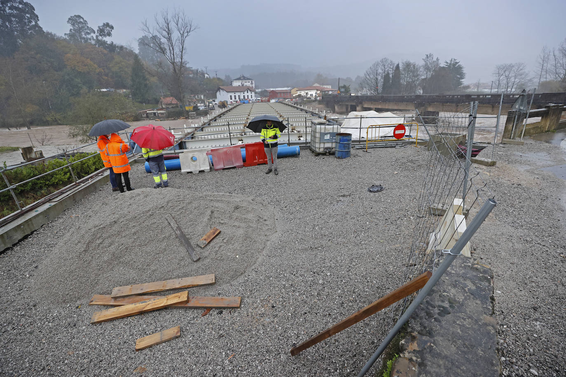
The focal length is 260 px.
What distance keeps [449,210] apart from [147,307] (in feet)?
15.5

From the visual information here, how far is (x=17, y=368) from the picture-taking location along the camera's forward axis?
10.0ft

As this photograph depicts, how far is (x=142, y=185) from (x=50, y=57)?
95.8 metres

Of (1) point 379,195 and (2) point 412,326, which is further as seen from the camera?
(1) point 379,195

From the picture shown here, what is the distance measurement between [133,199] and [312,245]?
426cm

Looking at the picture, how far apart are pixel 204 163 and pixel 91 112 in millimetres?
32541

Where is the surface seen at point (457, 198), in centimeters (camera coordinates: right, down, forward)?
(396, 23, 582)

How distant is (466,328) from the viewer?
2453 mm

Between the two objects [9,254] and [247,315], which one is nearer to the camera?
[247,315]

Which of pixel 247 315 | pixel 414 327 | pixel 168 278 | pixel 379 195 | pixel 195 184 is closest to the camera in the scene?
pixel 414 327

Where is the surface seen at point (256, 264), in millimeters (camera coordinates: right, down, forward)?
(-495, 1417, 4766)

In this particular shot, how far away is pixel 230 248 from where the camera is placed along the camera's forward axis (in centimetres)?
508

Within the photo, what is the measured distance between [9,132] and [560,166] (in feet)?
226

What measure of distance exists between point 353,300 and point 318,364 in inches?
42.5

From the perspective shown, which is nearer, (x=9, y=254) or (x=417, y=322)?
(x=417, y=322)

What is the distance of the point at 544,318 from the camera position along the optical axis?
3299mm

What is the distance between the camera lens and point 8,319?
3.73 m

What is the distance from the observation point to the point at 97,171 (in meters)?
9.46

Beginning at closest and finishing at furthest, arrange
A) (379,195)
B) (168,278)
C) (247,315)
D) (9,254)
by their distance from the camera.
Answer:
(247,315)
(168,278)
(9,254)
(379,195)

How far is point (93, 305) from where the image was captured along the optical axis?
393 centimetres

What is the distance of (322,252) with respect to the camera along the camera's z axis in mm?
4914

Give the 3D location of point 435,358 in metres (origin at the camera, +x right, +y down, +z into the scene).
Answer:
(1.34, 1.49, 2.24)

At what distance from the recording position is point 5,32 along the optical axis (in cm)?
7450
